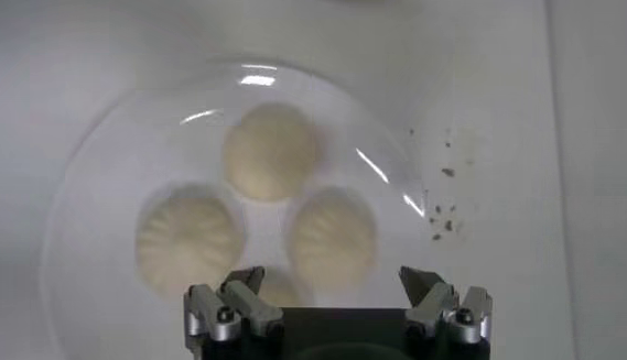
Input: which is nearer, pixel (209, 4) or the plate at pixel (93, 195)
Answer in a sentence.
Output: From the camera's viewpoint, the closer of pixel (209, 4) and the plate at pixel (93, 195) is the plate at pixel (93, 195).
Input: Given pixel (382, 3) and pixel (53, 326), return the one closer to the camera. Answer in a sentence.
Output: The nearer to the camera, of pixel (382, 3) and pixel (53, 326), is pixel (53, 326).
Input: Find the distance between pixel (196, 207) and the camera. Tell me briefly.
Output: Pixel (196, 207) has a depth from the camera of 304 mm.
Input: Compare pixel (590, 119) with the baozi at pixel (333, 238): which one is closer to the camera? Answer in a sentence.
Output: Between pixel (590, 119) and the baozi at pixel (333, 238), the one more in the foreground is the baozi at pixel (333, 238).
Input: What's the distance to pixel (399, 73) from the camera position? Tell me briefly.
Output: Looking through the camera, pixel (399, 73) is about 365 mm away.
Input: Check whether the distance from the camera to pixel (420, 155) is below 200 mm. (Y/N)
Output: N.
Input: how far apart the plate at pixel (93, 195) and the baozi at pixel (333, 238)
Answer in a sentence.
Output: The direct distance between the plate at pixel (93, 195) and the baozi at pixel (333, 238) works out to 200 mm.
